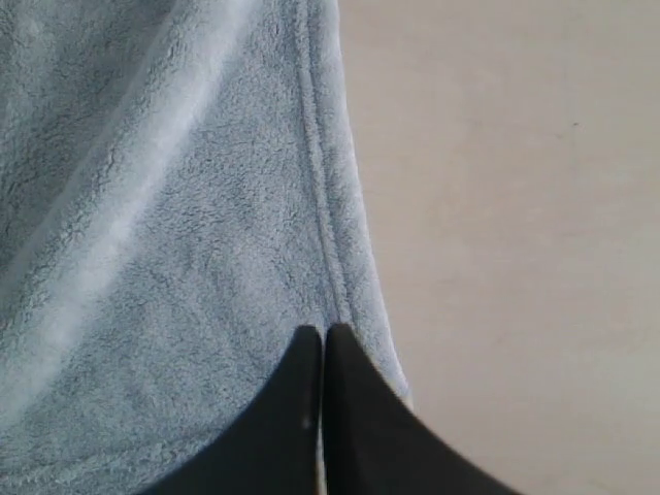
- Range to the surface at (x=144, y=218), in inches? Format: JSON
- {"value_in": 8.5}
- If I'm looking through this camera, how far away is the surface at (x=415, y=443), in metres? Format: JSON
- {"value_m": 0.071}
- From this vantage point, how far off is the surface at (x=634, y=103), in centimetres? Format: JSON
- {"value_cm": 28.3}
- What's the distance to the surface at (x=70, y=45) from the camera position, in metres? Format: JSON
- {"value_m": 0.226}
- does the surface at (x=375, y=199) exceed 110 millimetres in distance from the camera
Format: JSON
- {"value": true}
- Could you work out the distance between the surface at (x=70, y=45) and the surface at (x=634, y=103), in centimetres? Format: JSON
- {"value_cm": 28.9}
